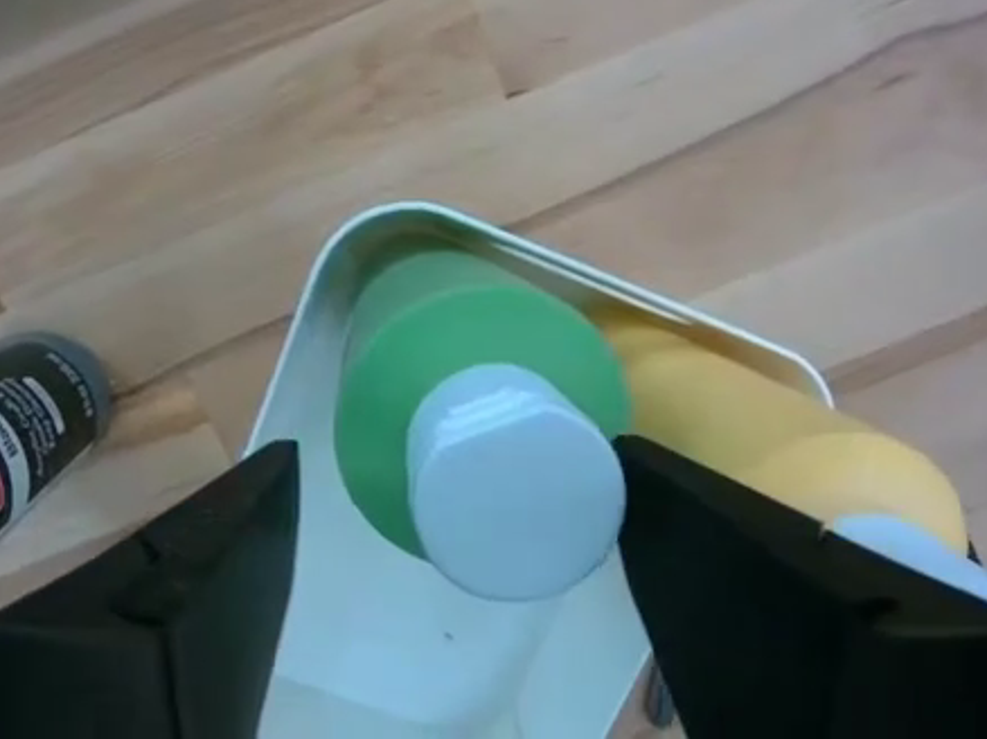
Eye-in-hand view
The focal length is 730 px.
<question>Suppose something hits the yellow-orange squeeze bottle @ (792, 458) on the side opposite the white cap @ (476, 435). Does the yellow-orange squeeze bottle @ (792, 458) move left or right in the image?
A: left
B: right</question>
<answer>A</answer>
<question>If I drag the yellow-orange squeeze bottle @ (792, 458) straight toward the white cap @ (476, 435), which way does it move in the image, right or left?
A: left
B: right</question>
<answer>A</answer>
